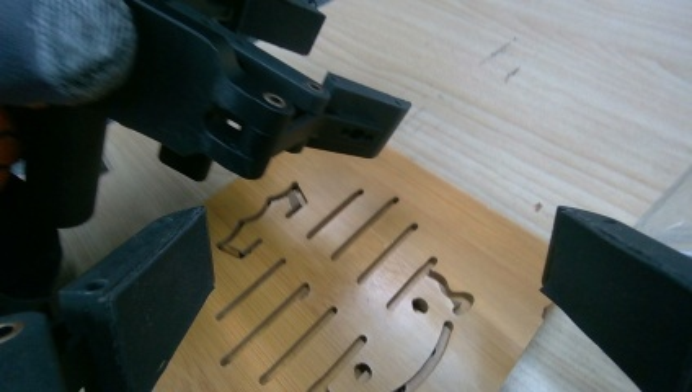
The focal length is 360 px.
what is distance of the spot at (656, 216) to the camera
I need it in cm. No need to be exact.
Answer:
The distance from the camera to the spot at (656, 216) is 16 centimetres.
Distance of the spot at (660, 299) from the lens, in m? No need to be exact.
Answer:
Along the camera's viewing axis, the spot at (660, 299) is 0.06 metres out.
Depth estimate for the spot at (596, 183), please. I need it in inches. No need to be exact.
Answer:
The camera is separated from the spot at (596, 183) by 7 inches.
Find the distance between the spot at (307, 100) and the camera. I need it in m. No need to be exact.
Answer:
Measured from the camera, the spot at (307, 100) is 0.09 metres away.
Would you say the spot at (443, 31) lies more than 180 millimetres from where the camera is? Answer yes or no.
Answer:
Yes.
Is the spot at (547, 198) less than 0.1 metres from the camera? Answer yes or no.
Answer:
No.
